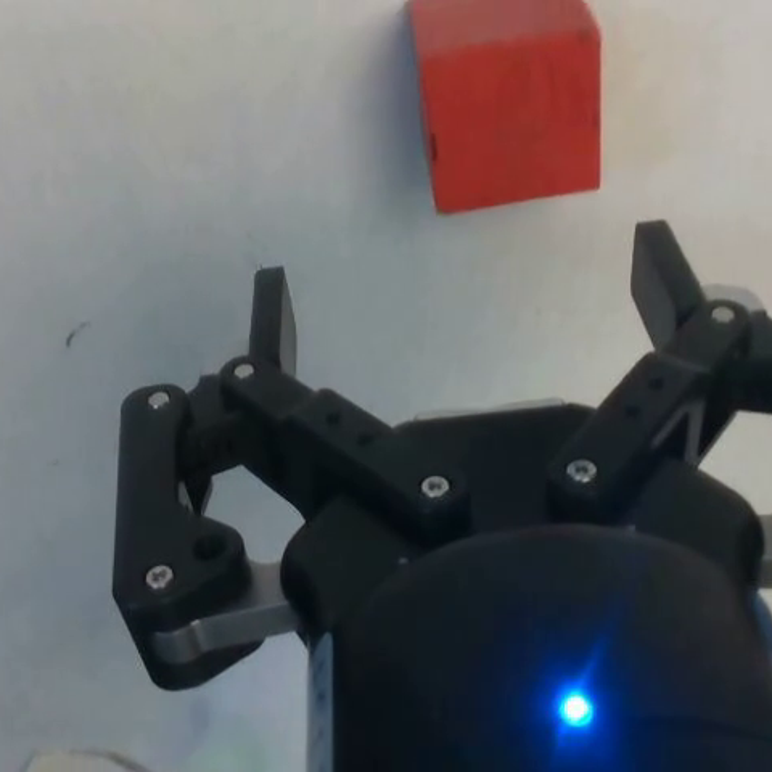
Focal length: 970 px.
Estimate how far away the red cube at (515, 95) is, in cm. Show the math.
Actual size: about 4.8 cm
Opposite edges: (424, 107), (601, 85)
Apparent size = sqrt((601 - 424)^2 + (107 - 85)^2) = 178 px
Depth = focal length * actual size / apparent size = 970 * 4.8 / 178 = 26.2 cm
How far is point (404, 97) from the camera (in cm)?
32.7
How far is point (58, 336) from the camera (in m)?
0.38
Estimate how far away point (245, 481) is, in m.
0.43
